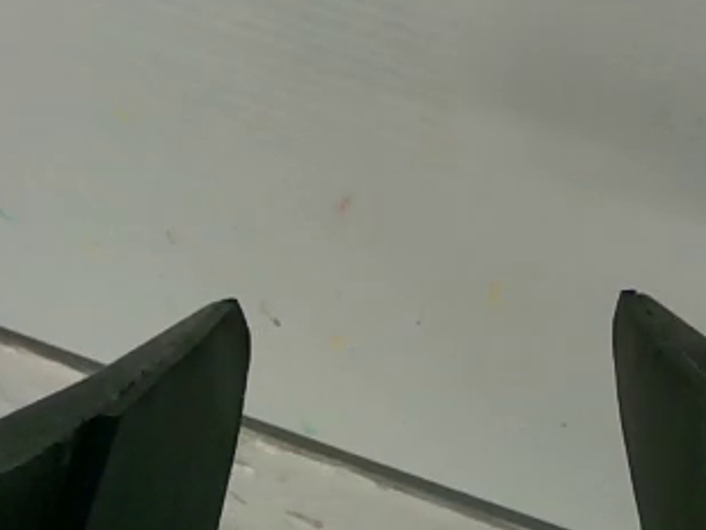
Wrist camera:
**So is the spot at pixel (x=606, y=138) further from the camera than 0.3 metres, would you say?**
no

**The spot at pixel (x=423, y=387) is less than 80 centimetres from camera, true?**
yes

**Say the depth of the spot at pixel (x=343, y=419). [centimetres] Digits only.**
36.2

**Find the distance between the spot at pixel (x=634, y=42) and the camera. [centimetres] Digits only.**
20.6

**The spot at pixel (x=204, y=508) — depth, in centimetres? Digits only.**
12.9

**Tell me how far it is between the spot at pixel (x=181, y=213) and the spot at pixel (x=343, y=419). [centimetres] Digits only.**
10.8

